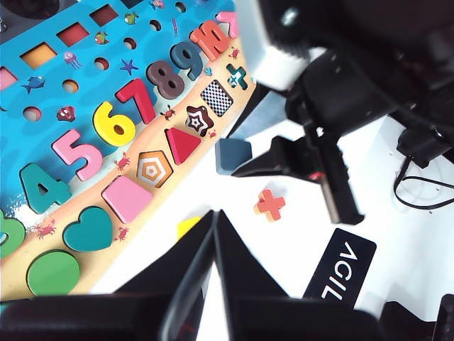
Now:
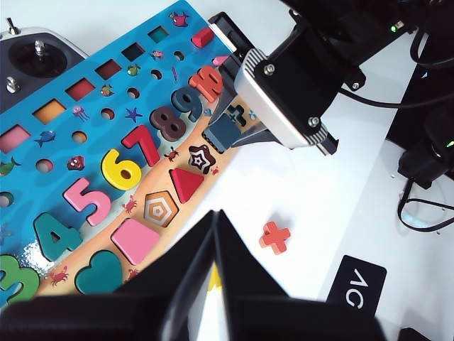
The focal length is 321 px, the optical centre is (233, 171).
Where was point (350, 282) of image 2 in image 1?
[340, 254]
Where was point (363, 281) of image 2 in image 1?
[353, 254]
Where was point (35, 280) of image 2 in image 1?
[20, 231]
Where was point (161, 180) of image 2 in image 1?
[156, 139]
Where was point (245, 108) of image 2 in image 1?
[247, 71]
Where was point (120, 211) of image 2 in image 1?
[112, 167]
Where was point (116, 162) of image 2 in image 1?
[109, 116]
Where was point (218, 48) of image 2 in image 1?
[223, 3]
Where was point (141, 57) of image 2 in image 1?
[140, 5]
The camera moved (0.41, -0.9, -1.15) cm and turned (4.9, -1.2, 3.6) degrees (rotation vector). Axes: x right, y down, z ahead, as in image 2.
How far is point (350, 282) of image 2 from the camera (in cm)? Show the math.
Match in image 1: (340, 254)
Lens distortion: small
With the camera's turn undone = (340, 254) rotated by (-4.9, 1.2, -3.6) degrees = (356, 277)
Shift in x = 356 - 350 = 6 px, too small to triangulate
Depth by eye ~ 41.1 cm
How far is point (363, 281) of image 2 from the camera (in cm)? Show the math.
Match in image 1: (353, 254)
Lens distortion: small
With the camera's turn undone = (353, 254) rotated by (-4.9, 1.2, -3.6) degrees = (370, 277)
Shift in x = 370 - 363 = 7 px, too small to triangulate
Depth by eye ~ 41.8 cm
